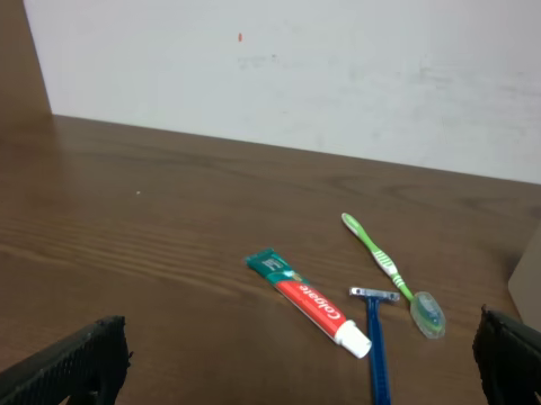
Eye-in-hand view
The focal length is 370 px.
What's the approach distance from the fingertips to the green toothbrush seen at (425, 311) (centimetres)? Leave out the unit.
16.6
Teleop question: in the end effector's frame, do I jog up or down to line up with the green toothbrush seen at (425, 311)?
down
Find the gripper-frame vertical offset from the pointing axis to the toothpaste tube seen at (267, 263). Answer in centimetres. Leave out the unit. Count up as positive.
-13.5
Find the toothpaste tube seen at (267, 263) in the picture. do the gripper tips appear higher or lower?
lower
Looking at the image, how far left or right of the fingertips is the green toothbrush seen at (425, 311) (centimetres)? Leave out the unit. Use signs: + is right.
11.0
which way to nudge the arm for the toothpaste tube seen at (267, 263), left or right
left
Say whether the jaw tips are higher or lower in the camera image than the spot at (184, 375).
higher
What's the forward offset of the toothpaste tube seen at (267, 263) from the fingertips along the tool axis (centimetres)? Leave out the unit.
21.9
